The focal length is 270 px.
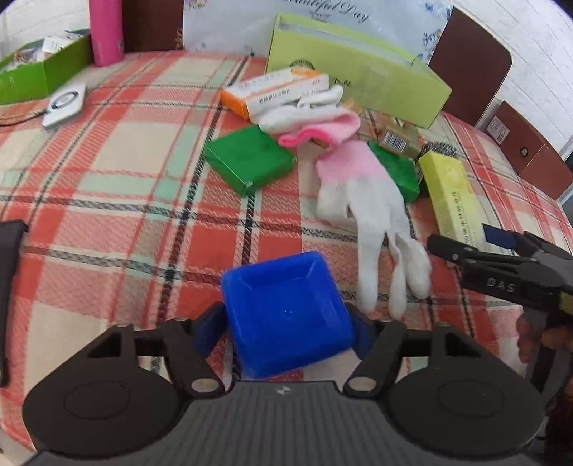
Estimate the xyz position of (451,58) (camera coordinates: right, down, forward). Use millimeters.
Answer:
(352, -382, 369)

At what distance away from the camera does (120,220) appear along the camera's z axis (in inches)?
7.10

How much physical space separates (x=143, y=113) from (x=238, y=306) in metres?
0.262

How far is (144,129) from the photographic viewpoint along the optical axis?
23.9 centimetres

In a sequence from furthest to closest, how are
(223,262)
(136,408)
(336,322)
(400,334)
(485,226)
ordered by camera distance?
(485,226) → (223,262) → (336,322) → (400,334) → (136,408)

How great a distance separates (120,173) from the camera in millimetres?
204

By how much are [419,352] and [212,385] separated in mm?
75

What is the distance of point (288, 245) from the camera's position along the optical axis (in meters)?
0.202

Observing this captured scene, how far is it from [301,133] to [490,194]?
348 mm

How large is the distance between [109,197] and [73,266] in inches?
2.64

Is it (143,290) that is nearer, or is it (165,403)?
(165,403)

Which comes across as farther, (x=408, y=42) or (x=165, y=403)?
(x=408, y=42)

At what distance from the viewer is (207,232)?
0.633ft

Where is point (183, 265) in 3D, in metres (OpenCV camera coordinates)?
(-0.068, 0.016, 0.174)

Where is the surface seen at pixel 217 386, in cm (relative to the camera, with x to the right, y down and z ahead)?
(-1.7, 3.7, 6.0)

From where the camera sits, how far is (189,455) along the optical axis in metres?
0.036

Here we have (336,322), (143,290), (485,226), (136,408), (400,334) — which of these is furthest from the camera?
(485,226)

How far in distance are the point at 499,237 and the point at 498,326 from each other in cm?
9.6

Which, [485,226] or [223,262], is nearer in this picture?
[223,262]

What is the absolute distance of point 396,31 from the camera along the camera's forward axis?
34.5 cm

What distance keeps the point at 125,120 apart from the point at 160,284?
20.8 centimetres

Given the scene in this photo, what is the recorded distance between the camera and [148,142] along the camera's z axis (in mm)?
230

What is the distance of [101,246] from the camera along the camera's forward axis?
0.165 m
